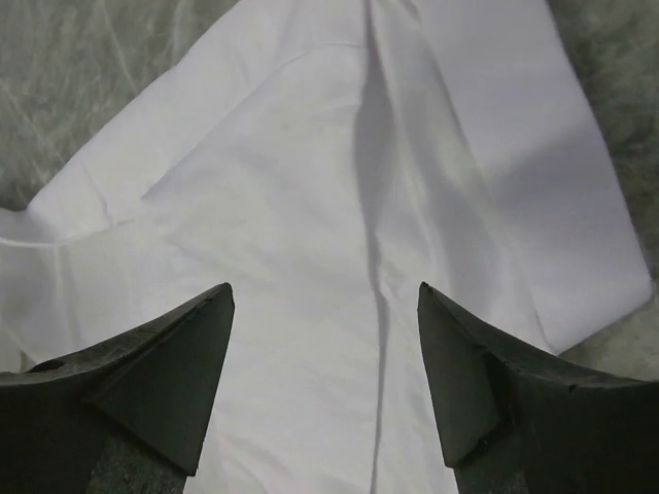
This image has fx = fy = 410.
Operator: Out of the spot at pixel column 519, row 315 and the spot at pixel column 412, row 459, which one is the farther away?
Robot: The spot at pixel column 412, row 459, by depth.
Operator: Give me the direct distance from the white shirt @ column 341, row 186 to the spot at pixel column 519, row 315. Round it.
Robot: Just about 12 cm.
Operator: How far into the scene is the spot at pixel column 132, row 248, counting from the camera? Round it.
Robot: Roughly 37 cm from the viewpoint.
